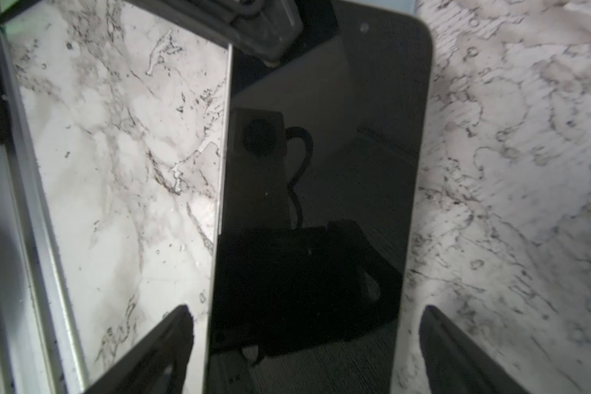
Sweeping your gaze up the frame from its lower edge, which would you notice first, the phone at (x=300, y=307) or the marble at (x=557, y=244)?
the phone

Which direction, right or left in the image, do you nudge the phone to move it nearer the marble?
right

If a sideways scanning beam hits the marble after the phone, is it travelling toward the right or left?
right

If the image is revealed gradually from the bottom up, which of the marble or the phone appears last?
the marble

